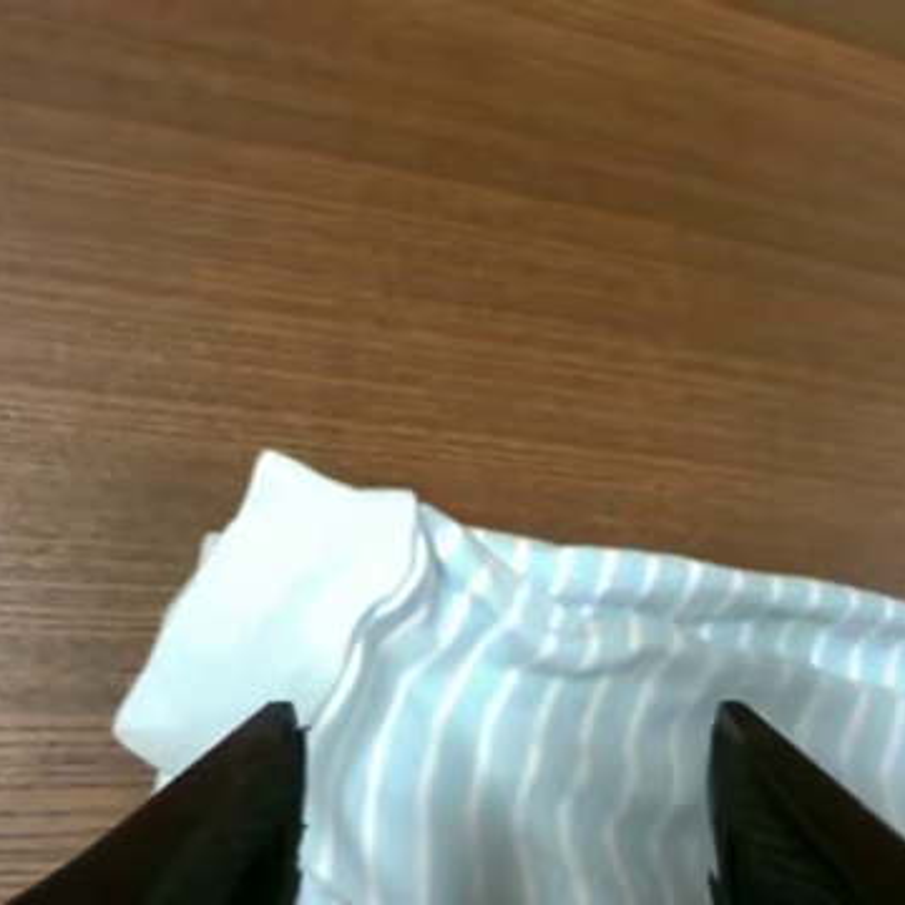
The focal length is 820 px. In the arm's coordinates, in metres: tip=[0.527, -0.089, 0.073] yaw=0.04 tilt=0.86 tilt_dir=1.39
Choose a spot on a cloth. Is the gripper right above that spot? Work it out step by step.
Cloth: pixel (504, 667)
Where the gripper would land: (414, 755)
Offset right in the picture ≈ 0.019 m
Offset up in the picture ≈ 0.018 m
Picture right, in the arm's axes = (cos(yaw), sin(yaw)) = (cos(0.04), sin(0.04)) = (0.999, 0.040)
Picture up, in the arm's axes = (-sin(yaw), cos(yaw)) = (-0.040, 0.999)
Move = offset right × picture right + offset up × picture up = 0.019 × (0.999, 0.040) + 0.018 × (-0.040, 0.999) = (0.018, 0.019) m
Target = tip + move = (0.527, -0.089) + (0.018, 0.019) = (0.545, -0.070) m
Distance to move = √(0.018² + 0.019²) = 0.026 m
Lined up (within 0.02 m)? 0.026 ≥ 0.02, so no
